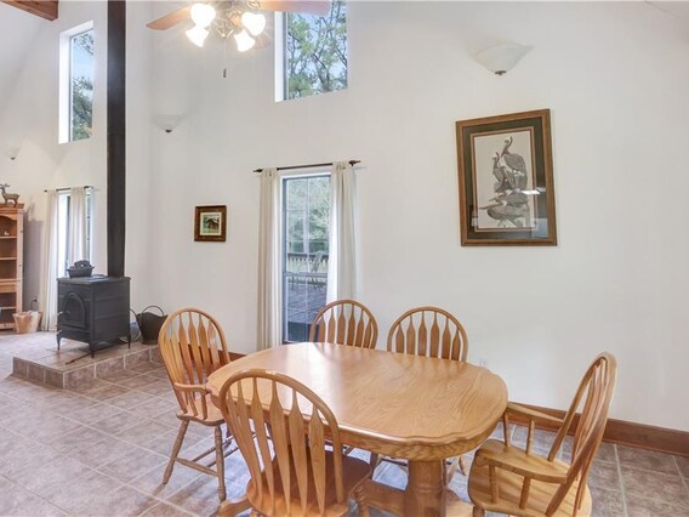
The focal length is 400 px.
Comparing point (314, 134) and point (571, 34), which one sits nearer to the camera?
point (571, 34)

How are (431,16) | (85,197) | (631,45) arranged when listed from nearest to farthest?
(631,45) < (431,16) < (85,197)

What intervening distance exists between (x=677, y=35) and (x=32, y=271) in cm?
846

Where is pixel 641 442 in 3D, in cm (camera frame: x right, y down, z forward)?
(208, 129, 289)

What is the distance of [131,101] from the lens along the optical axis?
505 cm

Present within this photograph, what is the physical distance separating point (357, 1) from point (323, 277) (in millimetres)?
2692

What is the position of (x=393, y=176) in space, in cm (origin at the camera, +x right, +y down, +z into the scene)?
(44, -75, 368)

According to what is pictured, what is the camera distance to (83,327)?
420 cm

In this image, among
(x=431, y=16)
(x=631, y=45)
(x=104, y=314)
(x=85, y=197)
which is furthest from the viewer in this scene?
(x=85, y=197)

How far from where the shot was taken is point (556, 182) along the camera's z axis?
3112 millimetres

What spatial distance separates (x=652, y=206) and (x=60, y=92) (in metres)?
7.59

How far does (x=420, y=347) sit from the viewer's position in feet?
8.80

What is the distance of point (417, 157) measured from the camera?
11.7 ft

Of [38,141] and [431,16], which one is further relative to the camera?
[38,141]

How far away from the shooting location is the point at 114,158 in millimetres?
4641

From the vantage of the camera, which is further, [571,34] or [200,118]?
[200,118]

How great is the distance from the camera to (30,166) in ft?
21.0

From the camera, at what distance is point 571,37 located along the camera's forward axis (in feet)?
10.1

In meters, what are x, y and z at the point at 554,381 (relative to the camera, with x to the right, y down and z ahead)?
(1.62, 0.95, 3.15)

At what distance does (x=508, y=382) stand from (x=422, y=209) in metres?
1.60

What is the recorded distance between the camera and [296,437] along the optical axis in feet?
4.64

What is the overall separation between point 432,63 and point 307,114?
51.1 inches

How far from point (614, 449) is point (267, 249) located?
3.32 m
